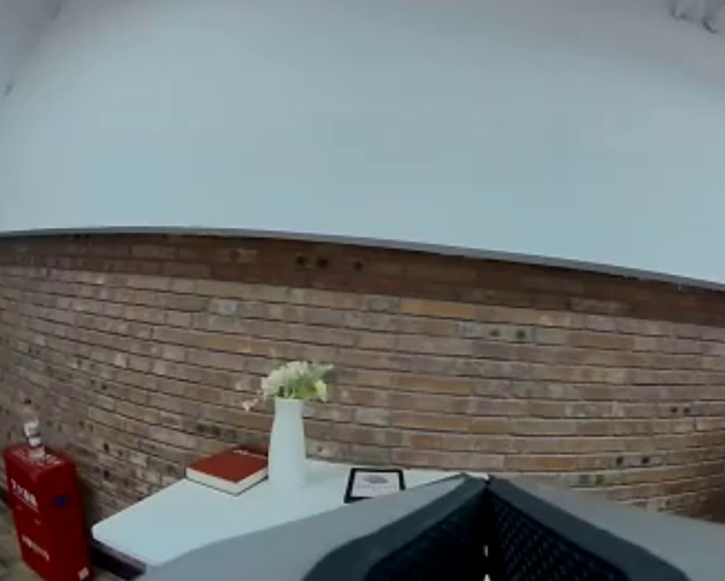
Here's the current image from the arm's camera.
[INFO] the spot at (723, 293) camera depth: 78.3 centimeters
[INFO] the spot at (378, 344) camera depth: 104.0 centimeters
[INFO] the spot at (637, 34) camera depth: 88.9 centimeters
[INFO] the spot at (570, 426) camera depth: 85.9 centimeters
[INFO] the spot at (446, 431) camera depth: 94.8 centimeters
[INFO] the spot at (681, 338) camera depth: 80.7 centimeters
